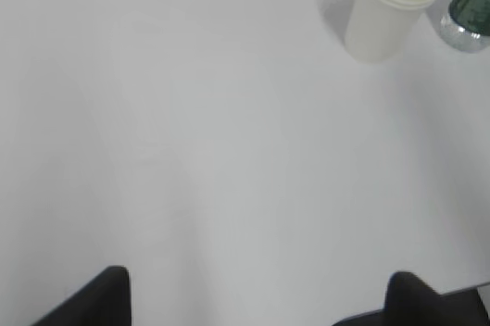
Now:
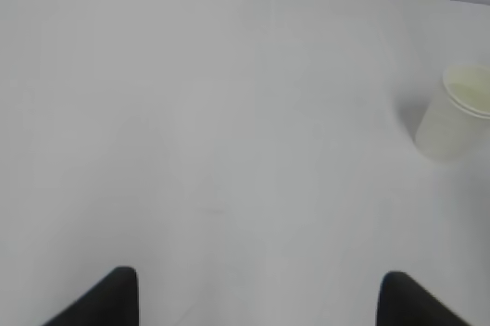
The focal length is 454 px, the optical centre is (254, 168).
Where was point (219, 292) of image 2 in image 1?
[166, 247]
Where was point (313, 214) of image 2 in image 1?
[252, 144]
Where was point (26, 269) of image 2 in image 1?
out of view
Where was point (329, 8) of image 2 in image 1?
out of view
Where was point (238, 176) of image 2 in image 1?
[164, 118]
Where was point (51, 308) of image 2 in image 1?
out of view
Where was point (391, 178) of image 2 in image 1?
[326, 89]
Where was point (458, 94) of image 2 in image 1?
out of view
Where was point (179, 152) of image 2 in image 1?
[91, 103]
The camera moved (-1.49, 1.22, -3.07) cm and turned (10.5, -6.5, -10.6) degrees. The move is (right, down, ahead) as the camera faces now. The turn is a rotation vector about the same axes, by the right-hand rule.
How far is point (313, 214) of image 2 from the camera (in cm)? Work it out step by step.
In image 1: (252, 144)
Lens distortion: small
Corrected for the turn = (252, 144) rotated by (-10.5, 6.5, 10.6) degrees = (300, 232)
Shift in y = 232 - 214 = 18 px
Pixels from centre = 232 - 168 = 64 px
Depth = (focal length * move down - pixels from centre * move ahead) / shift = (454 * 1.22 - 64 * (-3.07)) / 18 = (553.88 - (-196.48)) / 18 = 750.36 / 18 = 41.7 cm
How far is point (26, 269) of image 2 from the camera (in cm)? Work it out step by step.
In image 1: out of view, so can't triangulate
Depth ~ 34.1 cm
